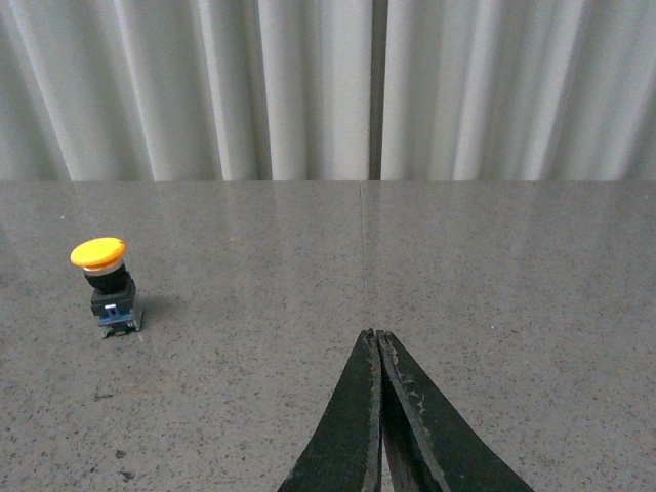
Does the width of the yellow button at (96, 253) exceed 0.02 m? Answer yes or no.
Yes
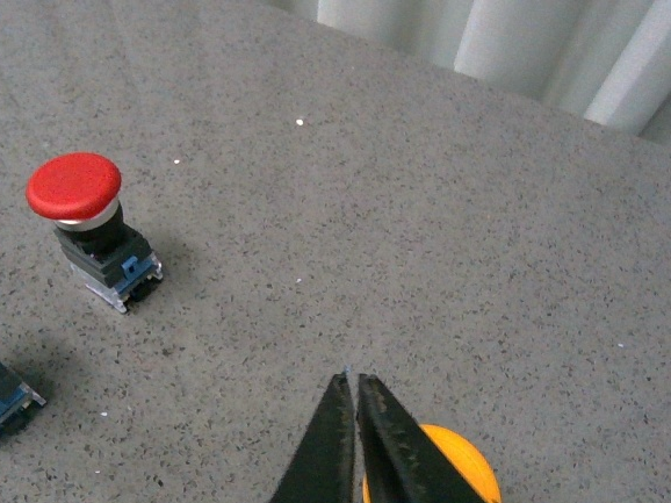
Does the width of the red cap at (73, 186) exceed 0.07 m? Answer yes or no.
No
